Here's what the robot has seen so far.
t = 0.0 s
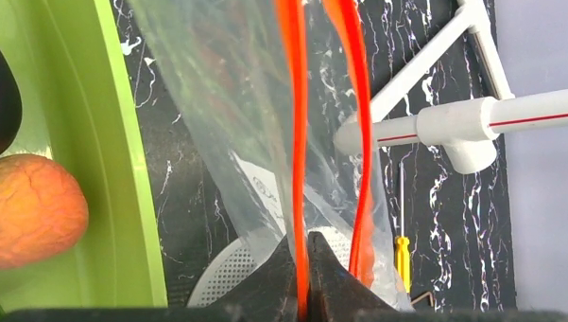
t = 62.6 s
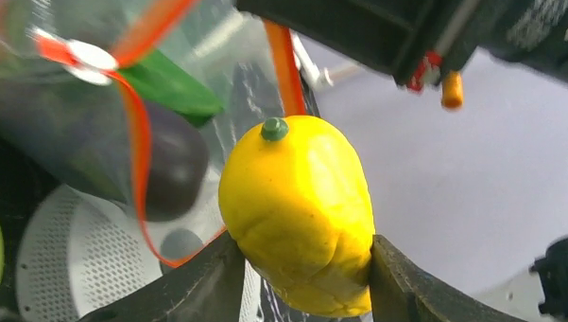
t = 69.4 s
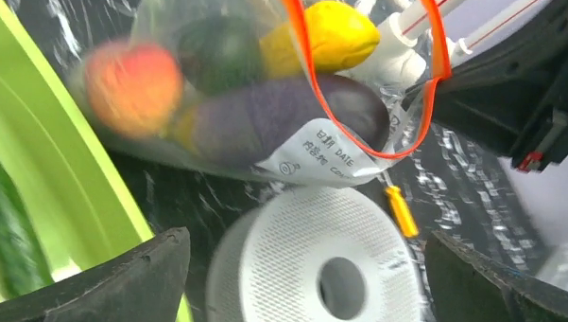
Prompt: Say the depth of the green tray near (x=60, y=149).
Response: 289 millimeters.

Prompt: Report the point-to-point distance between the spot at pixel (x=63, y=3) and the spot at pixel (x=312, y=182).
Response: 294 millimeters.

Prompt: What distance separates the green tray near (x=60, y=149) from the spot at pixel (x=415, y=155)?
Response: 463 millimeters.

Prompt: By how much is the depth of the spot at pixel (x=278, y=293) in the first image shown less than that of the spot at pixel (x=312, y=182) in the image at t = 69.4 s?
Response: 192 millimeters.

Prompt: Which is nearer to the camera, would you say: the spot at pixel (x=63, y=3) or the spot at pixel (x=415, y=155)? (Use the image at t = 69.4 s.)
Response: The spot at pixel (x=63, y=3).

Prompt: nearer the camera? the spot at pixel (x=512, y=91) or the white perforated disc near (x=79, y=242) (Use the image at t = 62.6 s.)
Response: The white perforated disc near (x=79, y=242).

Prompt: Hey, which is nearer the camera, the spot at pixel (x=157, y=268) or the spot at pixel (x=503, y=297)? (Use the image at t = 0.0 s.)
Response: The spot at pixel (x=157, y=268).

